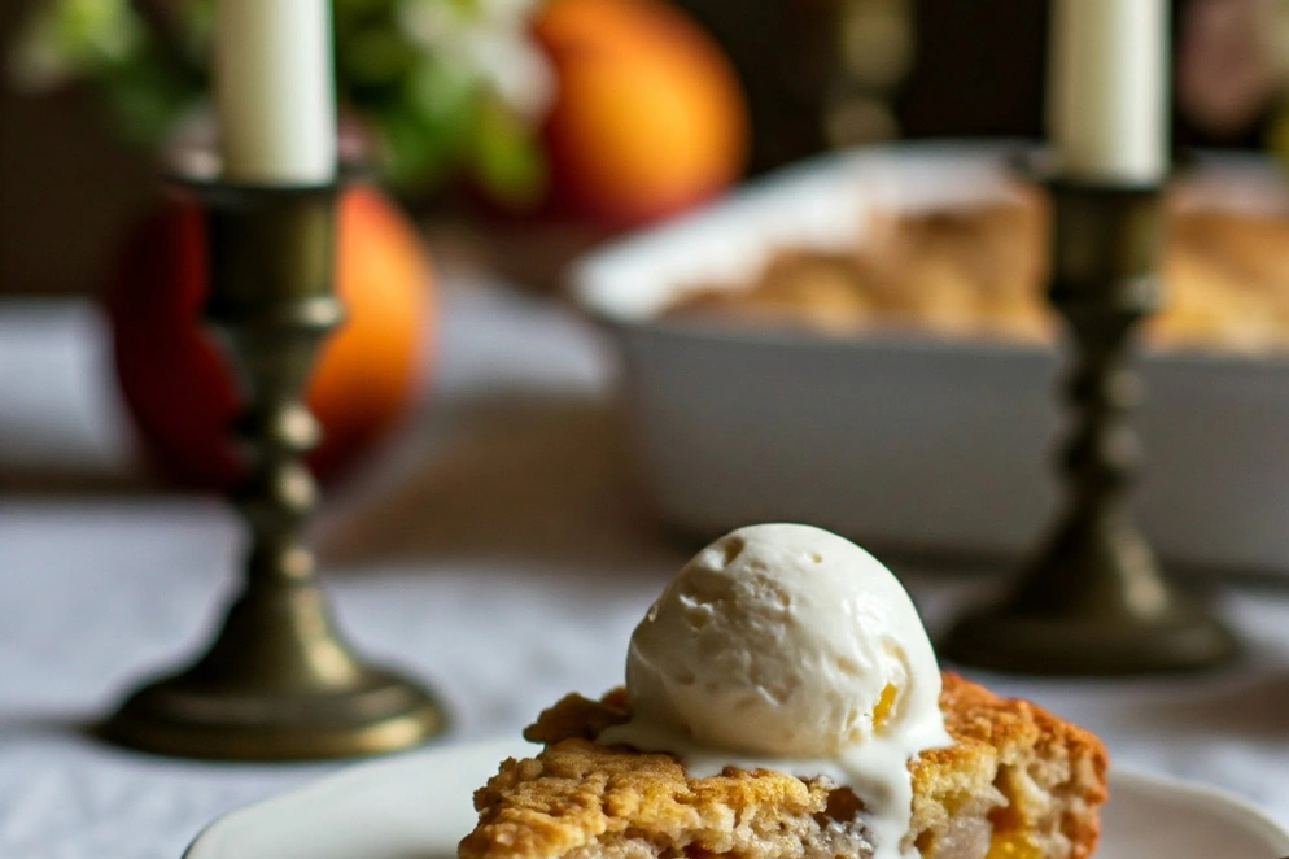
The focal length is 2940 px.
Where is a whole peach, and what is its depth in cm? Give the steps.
Position in the image: (204, 379)
Endpoints: (114, 366), (431, 313)
Size in pixels = sqrt((431 - 114)^2 + (366 - 313)^2) = 321 px
Actual size ≈ 9.2 cm
Depth = focal length * actual size / size in pixels = 2940 * 9.2 / 321 = 84.3 cm
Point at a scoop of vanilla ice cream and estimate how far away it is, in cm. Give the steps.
Position in the image: (786, 648)
Endpoints: (633, 632), (939, 666)
Size in pixels = sqrt((939 - 633)^2 + (666 - 632)^2) = 308 px
Actual size ≈ 5.5 cm
Depth = focal length * actual size / size in pixels = 2940 * 5.5 / 308 = 52.5 cm
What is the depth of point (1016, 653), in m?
0.708
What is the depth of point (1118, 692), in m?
0.694
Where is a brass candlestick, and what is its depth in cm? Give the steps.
Position in the image: (279, 594)
Endpoints: (270, 188), (279, 758)
Size in pixels = sqrt((279 - 270)^2 + (758 - 188)^2) = 570 px
Actual size ≈ 12.4 cm
Depth = focal length * actual size / size in pixels = 2940 * 12.4 / 570 = 64.0 cm
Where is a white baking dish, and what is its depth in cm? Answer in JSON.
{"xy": [962, 400], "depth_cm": 77.7}
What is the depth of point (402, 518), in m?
0.850
